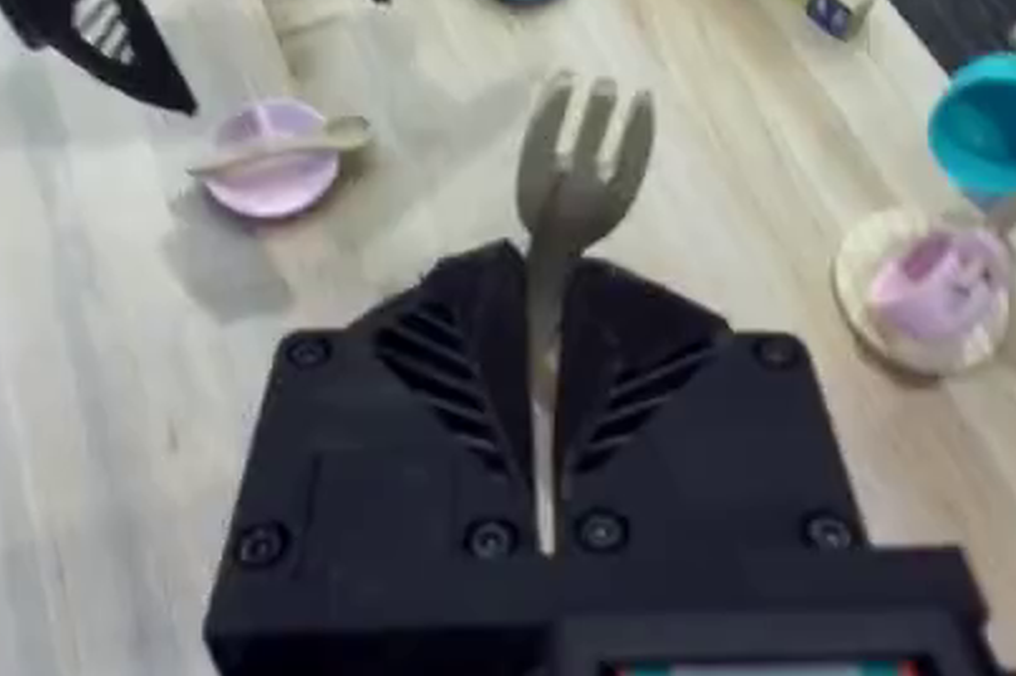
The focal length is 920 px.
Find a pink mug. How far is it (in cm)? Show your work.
Pixel: (936, 286)
Endpoints: (908, 333), (971, 229)
Size in pixels = √((971 - 908)² + (333 - 229)²) = 122 px
Physical size ≈ 6.0 cm
Depth = focal length × physical size / size in pixels = 920 × 6.0 / 122 = 45.2 cm
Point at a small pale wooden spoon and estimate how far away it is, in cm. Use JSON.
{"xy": [349, 129], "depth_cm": 55.1}
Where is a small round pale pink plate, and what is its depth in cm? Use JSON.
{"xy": [268, 190], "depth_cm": 53.3}
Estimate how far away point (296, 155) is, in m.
0.541
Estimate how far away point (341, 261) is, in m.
0.521
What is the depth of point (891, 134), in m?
0.592
